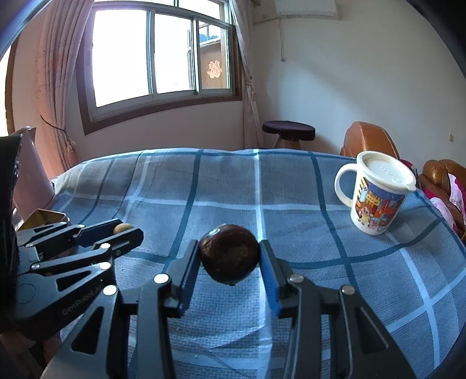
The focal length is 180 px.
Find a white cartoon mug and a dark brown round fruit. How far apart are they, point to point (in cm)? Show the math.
White cartoon mug: pixel (372, 211), depth ≈ 17.9 cm
Dark brown round fruit: pixel (230, 250), depth ≈ 10.7 cm
Gap in the image plane ≈ 19.3 cm
Depth gap = 17.9 − 10.7 = 7.2 cm
Distance = √(gap in the image plane² + depth gap²) = √(19.3² + 7.2²) = 20.6 cm
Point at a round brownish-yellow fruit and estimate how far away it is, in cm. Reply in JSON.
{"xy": [123, 226], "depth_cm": 15.2}
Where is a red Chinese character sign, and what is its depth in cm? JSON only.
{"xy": [214, 71], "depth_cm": 172.3}
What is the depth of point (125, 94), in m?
1.034
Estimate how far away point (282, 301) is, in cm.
6.5
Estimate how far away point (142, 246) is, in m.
0.207
